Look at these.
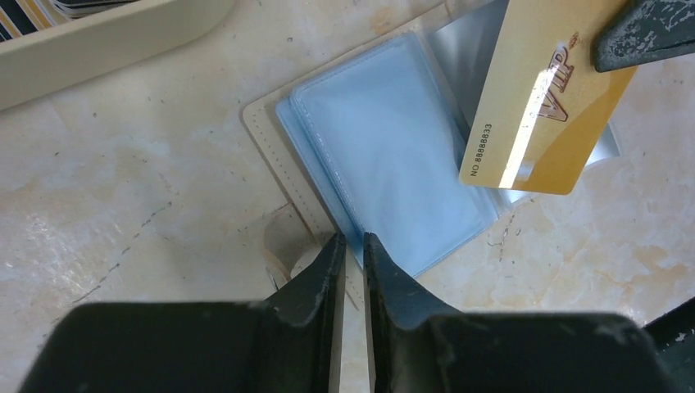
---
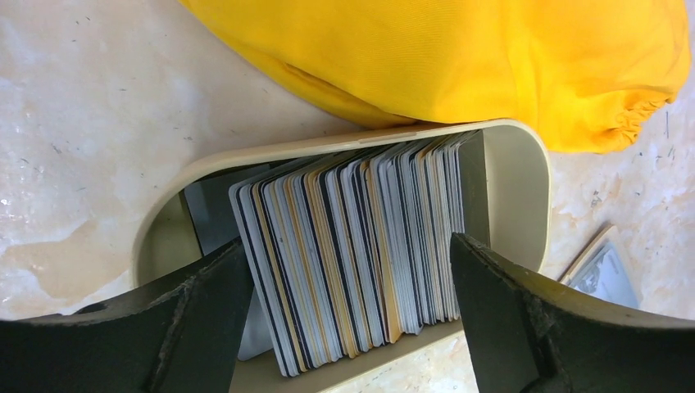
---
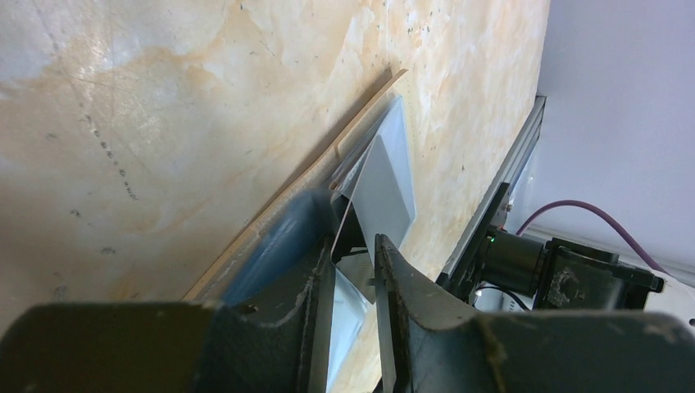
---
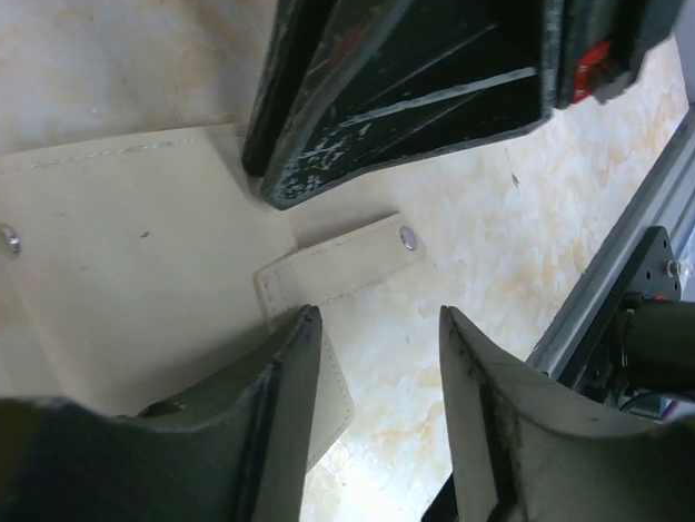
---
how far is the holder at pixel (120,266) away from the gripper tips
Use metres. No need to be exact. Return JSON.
{"estimate_m": 0.07}
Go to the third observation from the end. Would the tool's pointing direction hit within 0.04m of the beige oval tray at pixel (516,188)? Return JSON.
{"estimate": false}
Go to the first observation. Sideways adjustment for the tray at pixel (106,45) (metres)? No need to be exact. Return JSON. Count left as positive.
{"left_m": 0.07}
